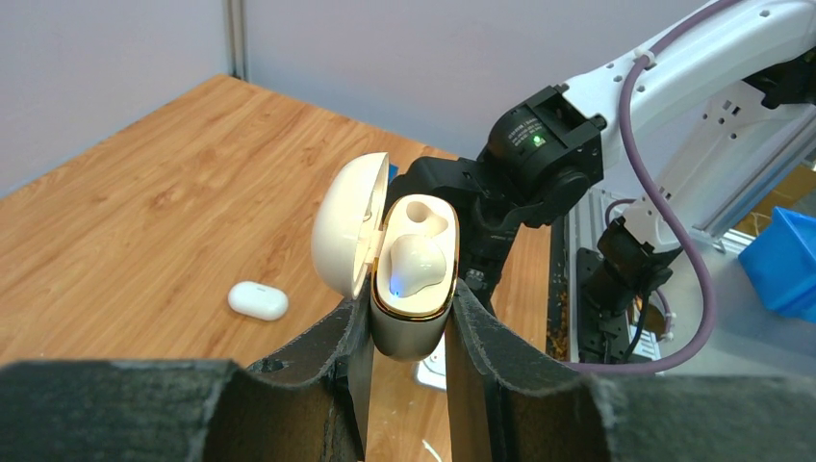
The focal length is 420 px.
For a two-finger grasp, how wide is the earbud near column 418, row 257 in mm? No need to be exact.
14 mm
how far between the earbud near column 418, row 257 and the cream charging case near column 355, row 236
Give it in mm. No need to be exact.
18 mm
What's the depth to the cream charging case near column 355, row 236 in mm? No need to be exact.
98 mm
From the camera, how far is the blue bin near column 777, row 259 in mm? No need to be exact.
691 mm
